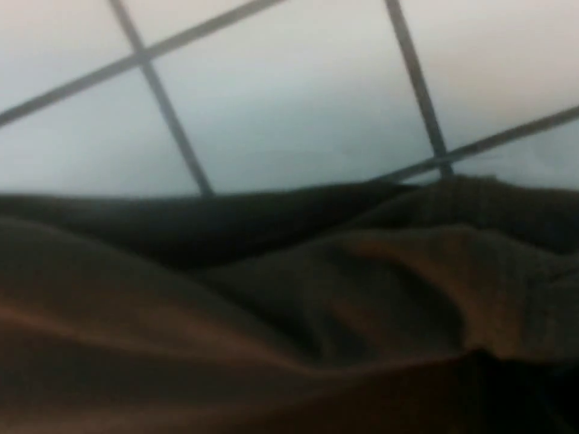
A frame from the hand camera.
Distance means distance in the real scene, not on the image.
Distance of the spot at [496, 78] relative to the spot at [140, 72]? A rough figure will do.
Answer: About 69 mm
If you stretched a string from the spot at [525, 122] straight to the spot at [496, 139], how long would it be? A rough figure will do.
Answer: About 6 mm
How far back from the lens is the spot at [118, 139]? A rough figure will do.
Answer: About 115 mm
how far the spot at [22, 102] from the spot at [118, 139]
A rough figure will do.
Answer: About 20 mm
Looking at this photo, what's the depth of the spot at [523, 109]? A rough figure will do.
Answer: About 103 mm
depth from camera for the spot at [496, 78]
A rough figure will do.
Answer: About 102 mm
